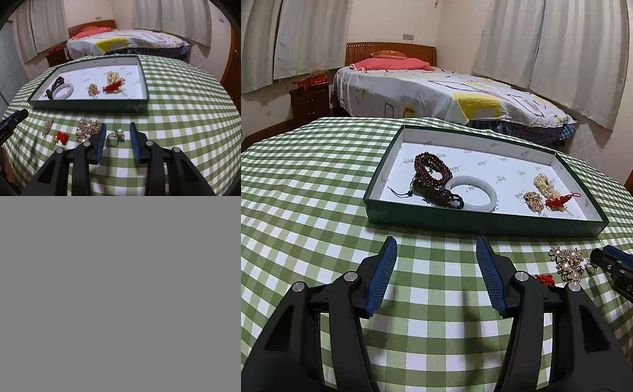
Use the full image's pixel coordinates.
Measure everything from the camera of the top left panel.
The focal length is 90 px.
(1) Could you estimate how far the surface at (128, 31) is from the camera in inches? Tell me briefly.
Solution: Estimated at 42.9 in.
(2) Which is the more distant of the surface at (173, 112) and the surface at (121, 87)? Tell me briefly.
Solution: It's the surface at (121, 87).
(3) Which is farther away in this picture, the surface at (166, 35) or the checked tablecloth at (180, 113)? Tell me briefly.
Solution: Farther: the surface at (166, 35)
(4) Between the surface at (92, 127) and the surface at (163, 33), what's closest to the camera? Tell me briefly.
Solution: The closer one is the surface at (92, 127).
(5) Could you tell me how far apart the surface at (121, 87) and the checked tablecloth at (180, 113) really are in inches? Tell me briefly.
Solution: ~5.6 in
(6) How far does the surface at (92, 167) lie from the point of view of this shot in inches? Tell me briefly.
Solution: 4.1 in or so.
